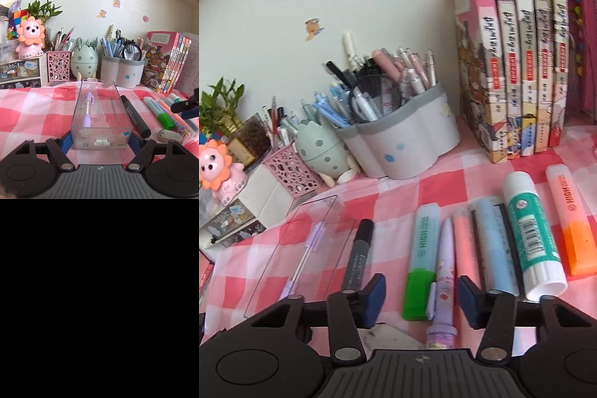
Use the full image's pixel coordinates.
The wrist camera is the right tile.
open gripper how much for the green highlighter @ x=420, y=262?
approx. 2.4 cm

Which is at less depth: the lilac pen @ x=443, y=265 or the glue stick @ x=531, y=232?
the glue stick

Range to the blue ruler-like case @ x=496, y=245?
approx. 18.5 cm

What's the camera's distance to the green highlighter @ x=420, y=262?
approx. 20.4 cm

